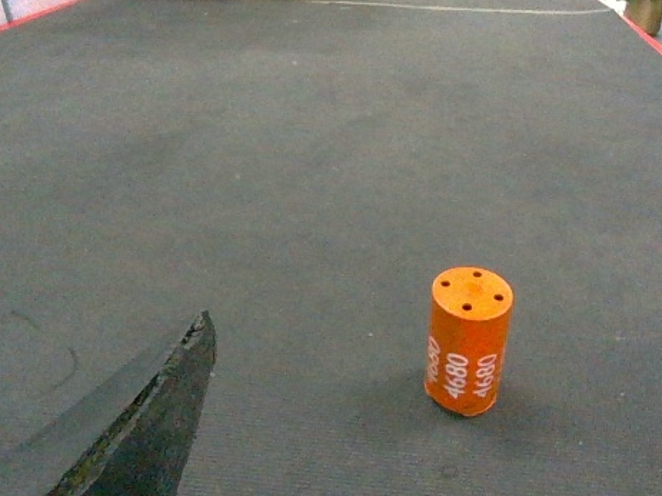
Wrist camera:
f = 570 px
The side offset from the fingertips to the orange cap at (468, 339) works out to 3.7 centimeters to the right.
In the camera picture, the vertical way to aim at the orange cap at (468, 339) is down.
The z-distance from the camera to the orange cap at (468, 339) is 30.7 centimeters.
